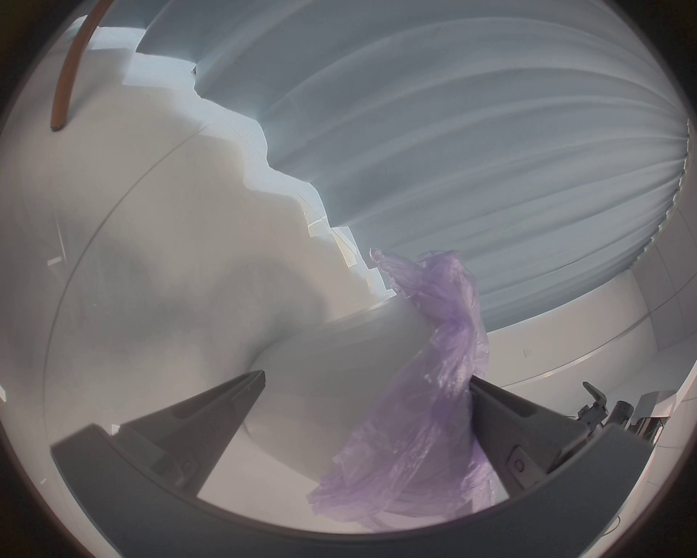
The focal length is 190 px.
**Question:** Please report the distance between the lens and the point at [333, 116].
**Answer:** 0.247 m

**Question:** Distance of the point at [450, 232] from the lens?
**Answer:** 0.510 m

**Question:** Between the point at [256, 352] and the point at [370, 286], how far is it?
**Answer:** 0.553 m

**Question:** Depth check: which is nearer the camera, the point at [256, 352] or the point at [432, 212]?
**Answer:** the point at [256, 352]

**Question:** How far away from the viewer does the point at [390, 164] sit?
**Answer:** 0.371 m

